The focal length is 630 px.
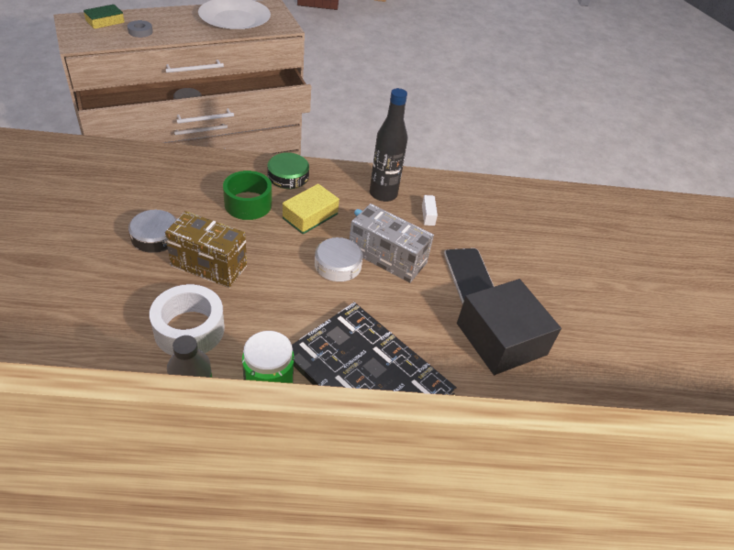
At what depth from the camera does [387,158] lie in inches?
47.20

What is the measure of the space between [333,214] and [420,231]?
0.197m

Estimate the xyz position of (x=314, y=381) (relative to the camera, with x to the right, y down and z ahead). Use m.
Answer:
(-0.080, 0.162, 0.947)

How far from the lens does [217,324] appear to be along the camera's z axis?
37.95 inches

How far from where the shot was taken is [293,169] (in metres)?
1.262

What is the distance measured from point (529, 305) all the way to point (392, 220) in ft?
0.938

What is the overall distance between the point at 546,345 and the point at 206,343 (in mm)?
538

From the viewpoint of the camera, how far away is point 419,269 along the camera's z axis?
113.7cm

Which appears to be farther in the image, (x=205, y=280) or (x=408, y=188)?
(x=408, y=188)

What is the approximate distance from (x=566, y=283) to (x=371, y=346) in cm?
41.4

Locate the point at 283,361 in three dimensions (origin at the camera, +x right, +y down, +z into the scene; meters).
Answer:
(-0.115, 0.118, 0.854)

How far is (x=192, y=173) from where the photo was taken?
4.180 feet

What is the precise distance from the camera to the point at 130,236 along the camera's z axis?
1099 millimetres

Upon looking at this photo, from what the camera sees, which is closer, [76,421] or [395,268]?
[76,421]

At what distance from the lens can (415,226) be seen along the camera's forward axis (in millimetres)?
1120

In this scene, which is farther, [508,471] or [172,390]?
[508,471]

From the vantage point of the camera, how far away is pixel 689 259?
125.0 cm

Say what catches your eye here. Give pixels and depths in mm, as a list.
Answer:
- box (206, 248): 1023 mm
- can (150, 230): 1100 mm
- jar (268, 358): 855 mm
